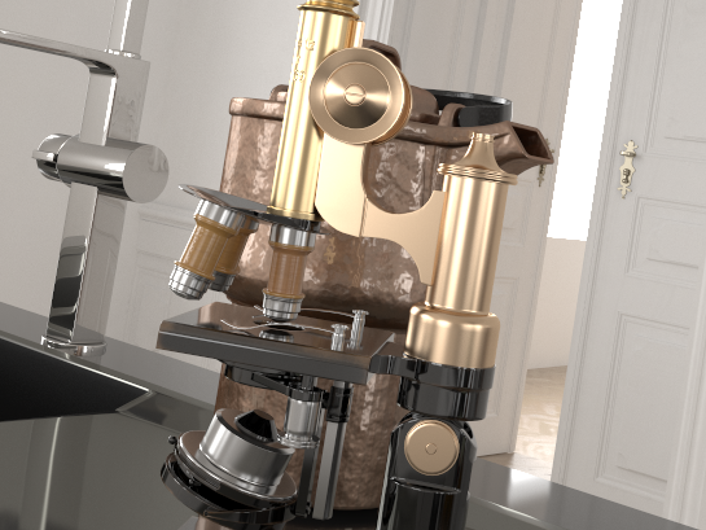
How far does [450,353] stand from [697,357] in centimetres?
281

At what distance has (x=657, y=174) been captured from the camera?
381 cm

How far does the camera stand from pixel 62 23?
4061 millimetres

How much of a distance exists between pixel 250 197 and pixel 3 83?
11.5 ft

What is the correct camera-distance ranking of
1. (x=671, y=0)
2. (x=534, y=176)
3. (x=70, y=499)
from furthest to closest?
(x=534, y=176), (x=671, y=0), (x=70, y=499)

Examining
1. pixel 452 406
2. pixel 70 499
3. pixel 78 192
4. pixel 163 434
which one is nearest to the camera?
pixel 452 406

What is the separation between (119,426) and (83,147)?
12.1 inches

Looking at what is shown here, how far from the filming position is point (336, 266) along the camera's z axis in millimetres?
651

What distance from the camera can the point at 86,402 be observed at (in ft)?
3.15

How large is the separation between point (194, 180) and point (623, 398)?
5.77 ft

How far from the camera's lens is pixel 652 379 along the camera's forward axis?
3.80 metres

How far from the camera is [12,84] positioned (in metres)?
3.96

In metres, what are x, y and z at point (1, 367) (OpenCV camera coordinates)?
(-0.30, 0.09, 1.03)

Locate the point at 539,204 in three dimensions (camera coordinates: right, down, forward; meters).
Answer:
(0.77, -0.25, 4.73)

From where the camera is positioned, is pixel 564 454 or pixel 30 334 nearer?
pixel 30 334

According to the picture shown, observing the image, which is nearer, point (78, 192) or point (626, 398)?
point (78, 192)

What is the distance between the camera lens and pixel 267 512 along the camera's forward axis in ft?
1.62

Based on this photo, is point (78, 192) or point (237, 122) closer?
point (237, 122)

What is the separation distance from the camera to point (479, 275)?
1.59ft

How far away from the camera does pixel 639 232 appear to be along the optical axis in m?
3.85

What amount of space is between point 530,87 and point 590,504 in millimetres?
3869

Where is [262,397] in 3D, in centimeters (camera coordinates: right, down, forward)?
(-5, 8, 69)

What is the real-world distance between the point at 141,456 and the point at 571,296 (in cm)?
685
